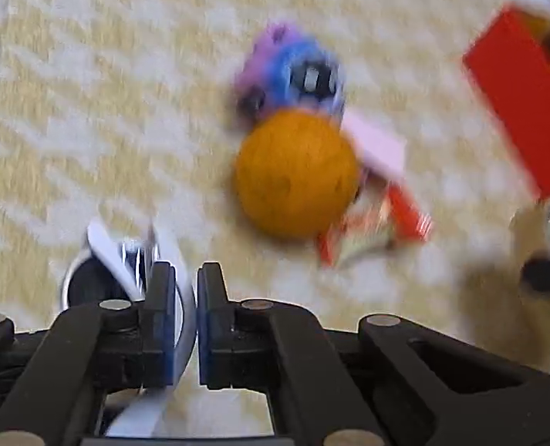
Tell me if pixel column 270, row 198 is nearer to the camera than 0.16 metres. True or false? False.
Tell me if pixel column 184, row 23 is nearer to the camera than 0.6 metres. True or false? True.
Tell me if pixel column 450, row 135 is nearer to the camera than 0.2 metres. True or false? False.
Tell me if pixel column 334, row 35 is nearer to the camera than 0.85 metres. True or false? True.
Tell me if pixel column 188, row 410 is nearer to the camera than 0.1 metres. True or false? False.
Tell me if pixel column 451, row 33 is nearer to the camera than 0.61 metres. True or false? True.
